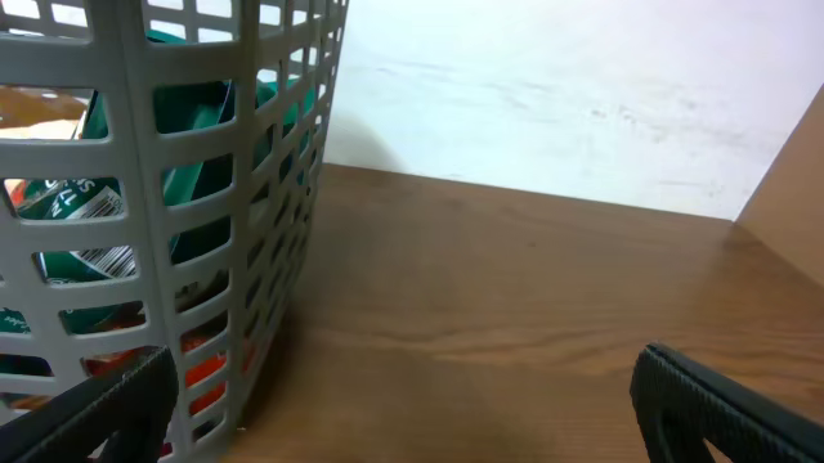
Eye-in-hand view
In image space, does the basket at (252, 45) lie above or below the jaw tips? Above.
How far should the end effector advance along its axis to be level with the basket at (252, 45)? 60 mm.
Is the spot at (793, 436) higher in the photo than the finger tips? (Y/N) N.
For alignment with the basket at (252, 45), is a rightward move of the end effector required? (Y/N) N.
